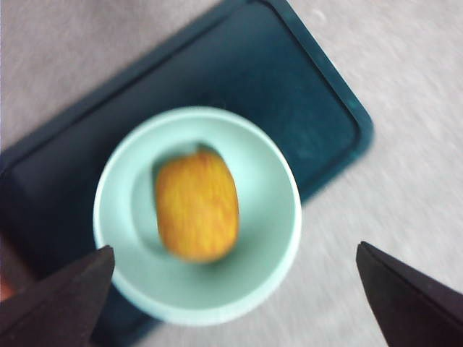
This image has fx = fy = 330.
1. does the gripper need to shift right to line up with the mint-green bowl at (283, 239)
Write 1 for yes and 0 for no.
1
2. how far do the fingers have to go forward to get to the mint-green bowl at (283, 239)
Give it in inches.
3.1 inches
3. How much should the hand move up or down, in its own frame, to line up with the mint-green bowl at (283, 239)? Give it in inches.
Down: 1.7 inches
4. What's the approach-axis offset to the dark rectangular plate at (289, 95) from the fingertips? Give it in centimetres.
16.7 centimetres
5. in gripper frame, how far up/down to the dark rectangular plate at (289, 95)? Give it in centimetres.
Up: 3.8 centimetres
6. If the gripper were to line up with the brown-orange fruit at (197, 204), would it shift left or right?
Left
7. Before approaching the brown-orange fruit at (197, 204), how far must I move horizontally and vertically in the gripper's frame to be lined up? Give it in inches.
Left: 1.0 inches and down: 0.8 inches
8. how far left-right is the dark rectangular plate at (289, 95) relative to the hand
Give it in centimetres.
Right: 4.2 centimetres
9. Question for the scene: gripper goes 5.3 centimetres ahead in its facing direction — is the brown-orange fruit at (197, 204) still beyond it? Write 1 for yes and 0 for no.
1
